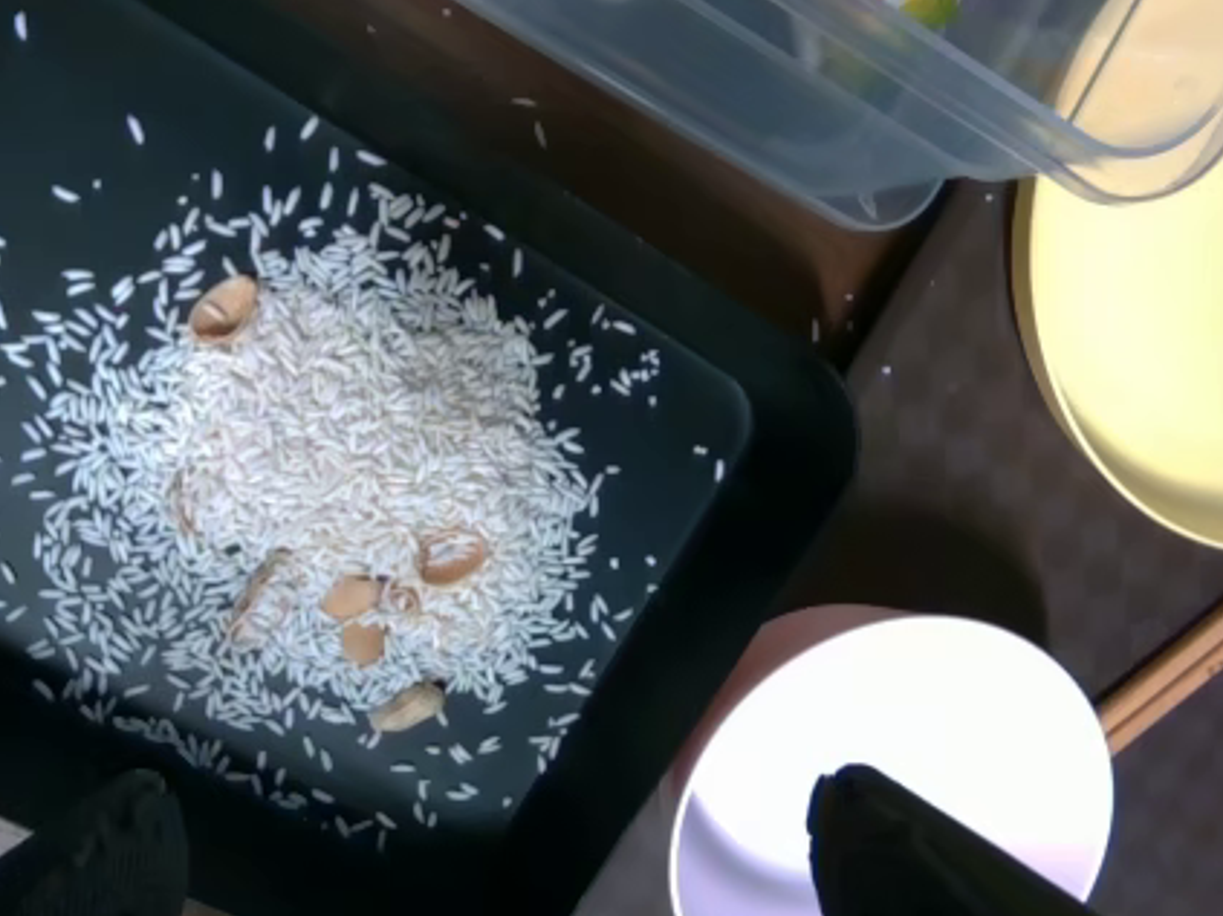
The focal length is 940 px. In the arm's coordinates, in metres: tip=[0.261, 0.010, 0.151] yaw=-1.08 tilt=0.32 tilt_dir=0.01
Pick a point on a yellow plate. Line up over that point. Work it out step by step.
Yellow plate: at (1212, 299)
Going straight down, the gripper lands at: (395, 516)
Offset right in the picture ~ 0.236 m
Offset up in the picture ~ 0.059 m
Picture right, in the arm's axes = (cos(yaw), sin(yaw)) = (cos(-1.08), sin(-1.08)) = (0.471, -0.882)
Picture up, in the arm's axes = (-sin(yaw), cos(yaw)) = (0.882, 0.471)
Move = offset right * picture right + offset up * picture up = 0.236 * (0.471, -0.882) + 0.059 * (0.882, 0.471) = (0.163, -0.180) m
New position = tip + move = (0.261, 0.010) + (0.163, -0.180) = (0.424, -0.170) m
Distance to move = sqrt(0.163**2 + (-0.180)**2) = 0.243 m
Already lined up (within 0.02 m)? 0.243 >= 0.02, so no
